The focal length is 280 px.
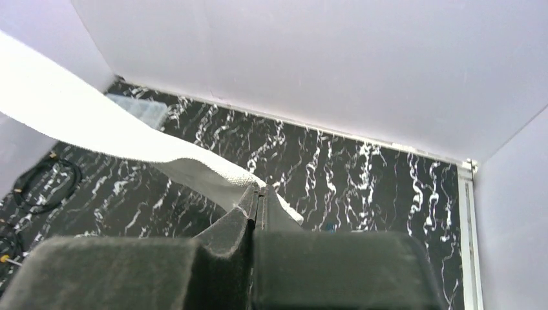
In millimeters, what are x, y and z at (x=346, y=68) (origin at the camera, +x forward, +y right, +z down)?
(678, 174, -216)

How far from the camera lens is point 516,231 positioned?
578 mm

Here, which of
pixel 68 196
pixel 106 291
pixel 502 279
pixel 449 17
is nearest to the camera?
pixel 106 291

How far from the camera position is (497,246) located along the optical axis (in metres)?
0.615

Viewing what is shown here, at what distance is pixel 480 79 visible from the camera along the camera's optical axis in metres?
0.595

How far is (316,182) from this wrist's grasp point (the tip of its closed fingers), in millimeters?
596

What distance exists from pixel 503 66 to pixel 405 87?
0.607ft

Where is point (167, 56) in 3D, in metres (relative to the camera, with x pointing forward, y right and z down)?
(0.824, -0.316, -0.300)

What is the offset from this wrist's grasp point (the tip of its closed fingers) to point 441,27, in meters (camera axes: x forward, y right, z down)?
(0.393, 0.335, -0.273)

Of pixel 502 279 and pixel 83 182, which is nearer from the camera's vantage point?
pixel 502 279

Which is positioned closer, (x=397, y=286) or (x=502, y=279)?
(x=397, y=286)

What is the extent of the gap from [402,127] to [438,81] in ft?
0.539

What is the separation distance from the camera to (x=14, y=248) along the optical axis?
62.4cm

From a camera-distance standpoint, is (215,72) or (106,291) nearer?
(106,291)

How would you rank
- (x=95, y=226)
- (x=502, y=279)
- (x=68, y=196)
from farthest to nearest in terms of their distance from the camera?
(x=68, y=196) > (x=95, y=226) > (x=502, y=279)

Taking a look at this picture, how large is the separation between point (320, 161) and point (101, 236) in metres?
0.572

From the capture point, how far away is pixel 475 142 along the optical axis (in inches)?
28.58

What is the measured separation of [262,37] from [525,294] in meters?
0.760

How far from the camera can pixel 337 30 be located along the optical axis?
612 mm

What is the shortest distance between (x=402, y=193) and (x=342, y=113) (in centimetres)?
26.5

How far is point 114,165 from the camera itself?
756 mm

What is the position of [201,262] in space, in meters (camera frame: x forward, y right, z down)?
(0.040, -0.011, 0.015)

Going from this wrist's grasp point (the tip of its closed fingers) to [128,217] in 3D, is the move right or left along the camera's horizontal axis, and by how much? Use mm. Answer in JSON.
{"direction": "left", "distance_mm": 344}

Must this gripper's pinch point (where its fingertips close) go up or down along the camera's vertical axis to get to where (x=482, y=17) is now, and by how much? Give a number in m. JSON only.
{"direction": "up", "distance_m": 0.276}

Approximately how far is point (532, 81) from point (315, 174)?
0.499m

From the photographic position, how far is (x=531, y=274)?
0.515 m

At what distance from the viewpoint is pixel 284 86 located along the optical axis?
2.558 feet
